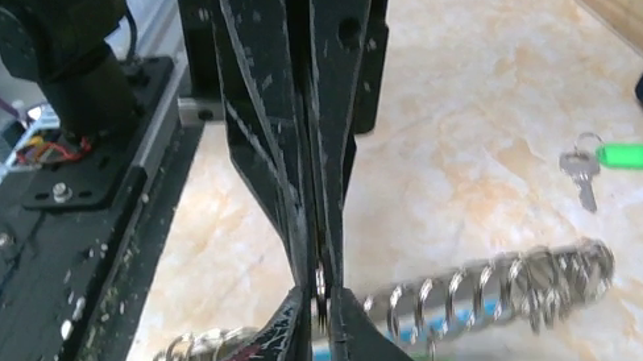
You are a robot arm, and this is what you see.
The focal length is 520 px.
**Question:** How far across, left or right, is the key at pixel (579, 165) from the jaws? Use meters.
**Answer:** Right 0.167 meters.

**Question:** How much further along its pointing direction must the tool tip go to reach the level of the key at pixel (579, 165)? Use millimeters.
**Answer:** ~174 millimeters.

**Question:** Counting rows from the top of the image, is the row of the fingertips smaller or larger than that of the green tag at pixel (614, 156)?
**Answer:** Larger.

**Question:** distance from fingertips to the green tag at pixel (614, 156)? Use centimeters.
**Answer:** ~28.1 centimeters.

